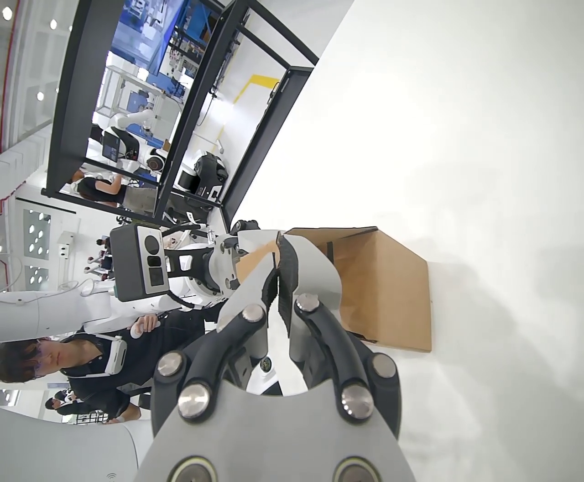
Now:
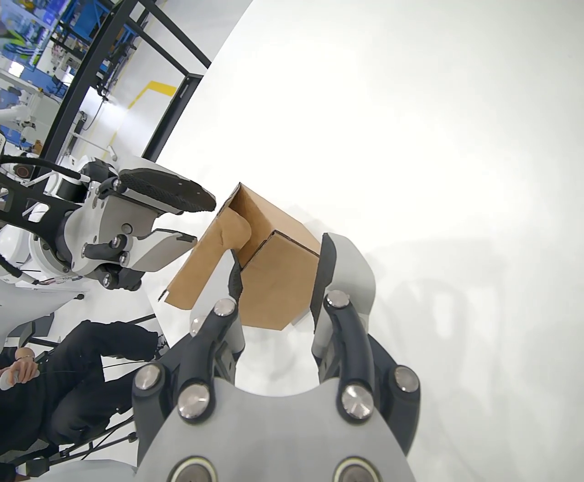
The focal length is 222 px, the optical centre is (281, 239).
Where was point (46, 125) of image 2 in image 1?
[169, 123]
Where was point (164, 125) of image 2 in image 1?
[266, 120]
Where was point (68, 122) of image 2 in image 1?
[192, 124]
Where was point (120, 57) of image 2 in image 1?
[226, 54]
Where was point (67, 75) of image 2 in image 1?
[183, 76]
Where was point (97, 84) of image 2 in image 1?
[211, 85]
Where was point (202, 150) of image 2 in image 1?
[307, 152]
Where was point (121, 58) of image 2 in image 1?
[227, 55]
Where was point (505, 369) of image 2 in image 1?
out of view
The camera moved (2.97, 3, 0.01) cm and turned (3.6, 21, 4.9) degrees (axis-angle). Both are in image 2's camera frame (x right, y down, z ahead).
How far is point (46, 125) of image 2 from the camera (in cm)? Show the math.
Same point in image 1: (169, 123)
Lens distortion: too large to triangulate
Depth ~ 206.5 cm
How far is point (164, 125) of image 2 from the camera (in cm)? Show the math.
Same point in image 1: (266, 120)
Lens distortion: small
With the camera's turn undone = (266, 120) rotated by (-3.6, -21, -4.9) degrees = (169, 131)
Disparity in y = 131 - 125 = 6 px, too small to triangulate
Depth ~ 95.3 cm
